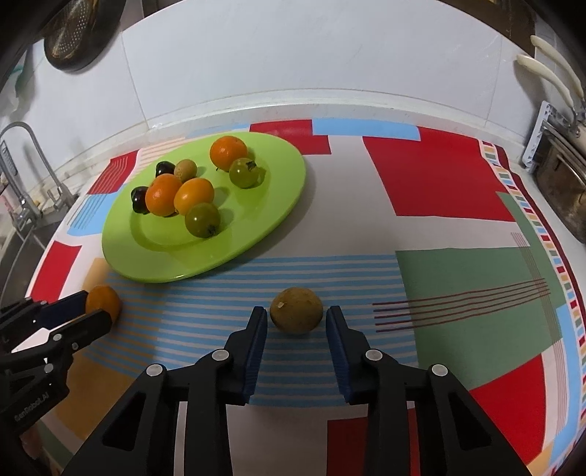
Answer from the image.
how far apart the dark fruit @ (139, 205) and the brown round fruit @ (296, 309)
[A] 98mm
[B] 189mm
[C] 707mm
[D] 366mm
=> [B] 189mm
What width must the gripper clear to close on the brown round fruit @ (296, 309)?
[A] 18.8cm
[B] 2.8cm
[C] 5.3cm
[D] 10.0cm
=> [B] 2.8cm
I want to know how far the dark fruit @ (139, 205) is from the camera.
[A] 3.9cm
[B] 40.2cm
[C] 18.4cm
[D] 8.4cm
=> [C] 18.4cm
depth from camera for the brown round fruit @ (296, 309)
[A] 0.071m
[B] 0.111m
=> [B] 0.111m
